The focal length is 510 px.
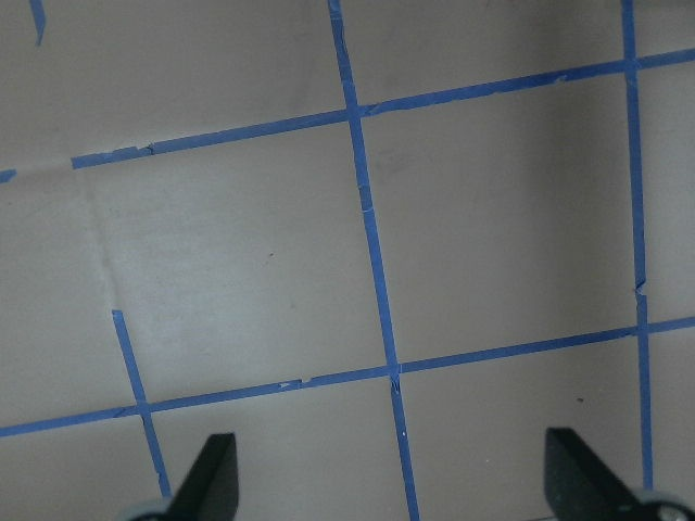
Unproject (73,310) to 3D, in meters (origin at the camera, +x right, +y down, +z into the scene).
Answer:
(-0.258, 0.047, 0.470)

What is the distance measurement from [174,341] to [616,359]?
1.380ft

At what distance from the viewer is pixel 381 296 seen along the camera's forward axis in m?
0.468

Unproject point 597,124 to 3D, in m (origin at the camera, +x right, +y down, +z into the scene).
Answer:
(0.214, -0.118, 0.435)

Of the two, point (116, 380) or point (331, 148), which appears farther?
point (116, 380)

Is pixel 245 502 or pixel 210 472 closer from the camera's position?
pixel 210 472

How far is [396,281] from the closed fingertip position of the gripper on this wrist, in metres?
0.309

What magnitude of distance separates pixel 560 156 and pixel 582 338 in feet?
0.563

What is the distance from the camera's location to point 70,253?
458mm

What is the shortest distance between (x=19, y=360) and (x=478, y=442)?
452 mm

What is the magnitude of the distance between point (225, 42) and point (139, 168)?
131 millimetres

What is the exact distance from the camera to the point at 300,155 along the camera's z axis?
440 millimetres

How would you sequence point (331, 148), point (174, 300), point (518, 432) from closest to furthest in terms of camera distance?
1. point (331, 148)
2. point (174, 300)
3. point (518, 432)

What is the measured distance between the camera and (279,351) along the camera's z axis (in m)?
0.480

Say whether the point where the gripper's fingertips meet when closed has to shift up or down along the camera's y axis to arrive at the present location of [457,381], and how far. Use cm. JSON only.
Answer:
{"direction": "down", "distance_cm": 5.9}

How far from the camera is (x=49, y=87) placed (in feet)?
1.402

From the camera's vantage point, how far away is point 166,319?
1.549ft

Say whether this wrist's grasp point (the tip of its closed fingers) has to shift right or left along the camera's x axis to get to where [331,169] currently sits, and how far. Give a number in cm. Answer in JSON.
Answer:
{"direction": "left", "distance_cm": 2.8}

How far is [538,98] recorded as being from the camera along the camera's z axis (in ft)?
1.411

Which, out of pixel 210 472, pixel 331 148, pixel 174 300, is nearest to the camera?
pixel 210 472

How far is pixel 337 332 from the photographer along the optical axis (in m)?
0.476

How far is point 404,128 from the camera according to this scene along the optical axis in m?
0.435

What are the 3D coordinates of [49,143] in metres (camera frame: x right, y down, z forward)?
(-0.261, -0.102, 0.437)

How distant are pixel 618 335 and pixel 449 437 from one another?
189mm

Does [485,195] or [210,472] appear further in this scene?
[485,195]

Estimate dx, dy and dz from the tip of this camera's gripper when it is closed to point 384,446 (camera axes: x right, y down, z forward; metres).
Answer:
(0.023, 0.127, 0.342)

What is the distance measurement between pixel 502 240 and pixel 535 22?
0.605 ft
